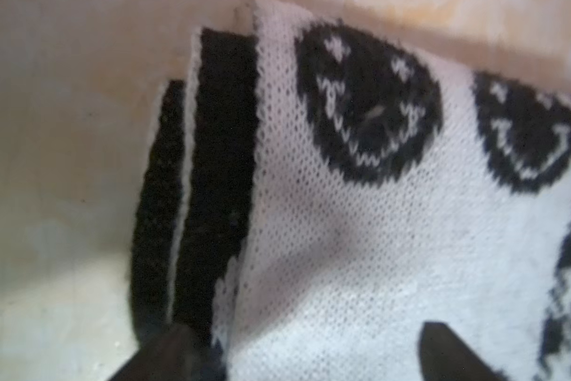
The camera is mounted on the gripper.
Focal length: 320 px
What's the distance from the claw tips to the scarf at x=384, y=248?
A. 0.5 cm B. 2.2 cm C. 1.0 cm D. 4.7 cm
D
